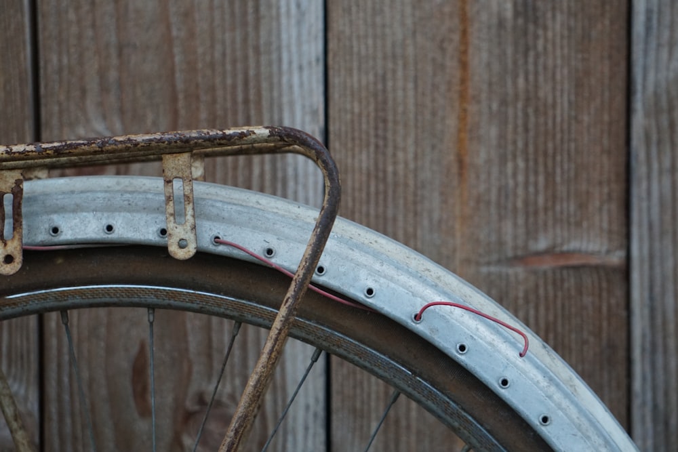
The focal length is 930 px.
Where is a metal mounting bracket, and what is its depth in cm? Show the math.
Location: (180, 206)
Opposite edges: (175, 154), (182, 259)
Size in the image = sqrt((182 - 175)^2 + (259 - 154)^2) = 105 px
Real size: about 6.0 cm
Depth = focal length * real size / size in the image = 930 * 6.0 / 105 = 53.1 cm
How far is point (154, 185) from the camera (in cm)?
56.3
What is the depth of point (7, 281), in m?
0.565
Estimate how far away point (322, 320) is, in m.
0.560
